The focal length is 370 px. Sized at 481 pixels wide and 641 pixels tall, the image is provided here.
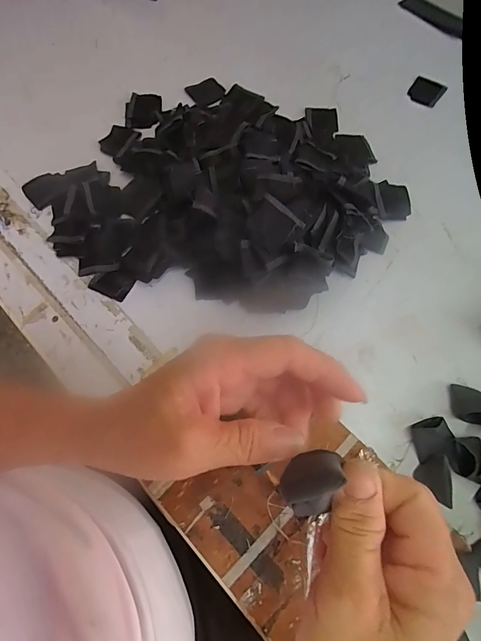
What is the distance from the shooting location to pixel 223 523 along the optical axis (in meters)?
0.34

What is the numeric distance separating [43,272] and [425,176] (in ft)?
1.70

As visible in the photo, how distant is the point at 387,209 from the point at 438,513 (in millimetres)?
419

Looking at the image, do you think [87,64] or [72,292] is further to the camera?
[87,64]

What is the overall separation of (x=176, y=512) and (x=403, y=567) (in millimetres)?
248

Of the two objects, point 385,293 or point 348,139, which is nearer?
point 385,293

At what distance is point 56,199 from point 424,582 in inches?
21.37

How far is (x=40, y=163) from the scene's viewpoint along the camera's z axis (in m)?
0.54

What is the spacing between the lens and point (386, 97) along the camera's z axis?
1.919 ft

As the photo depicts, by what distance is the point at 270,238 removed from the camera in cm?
39.5

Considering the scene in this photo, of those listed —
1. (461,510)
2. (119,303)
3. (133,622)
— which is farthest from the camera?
(119,303)

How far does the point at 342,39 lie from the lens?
87.4 cm

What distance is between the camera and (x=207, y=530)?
34.0cm

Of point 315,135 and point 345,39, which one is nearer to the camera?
point 315,135

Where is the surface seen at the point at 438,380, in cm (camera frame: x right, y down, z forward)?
(21.6, 6.5, 40.5)

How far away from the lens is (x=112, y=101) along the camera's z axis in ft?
1.91

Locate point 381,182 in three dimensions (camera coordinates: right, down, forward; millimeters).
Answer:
(190, -186, 501)

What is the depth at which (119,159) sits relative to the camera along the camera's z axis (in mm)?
522

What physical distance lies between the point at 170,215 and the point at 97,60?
1.380 feet

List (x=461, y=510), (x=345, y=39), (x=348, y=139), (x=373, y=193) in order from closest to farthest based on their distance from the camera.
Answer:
(x=461, y=510) → (x=373, y=193) → (x=348, y=139) → (x=345, y=39)

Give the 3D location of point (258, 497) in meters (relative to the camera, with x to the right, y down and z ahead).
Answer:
(0.017, 0.167, 0.350)

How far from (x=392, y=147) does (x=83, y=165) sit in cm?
44.5

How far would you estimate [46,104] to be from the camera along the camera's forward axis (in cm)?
60.6
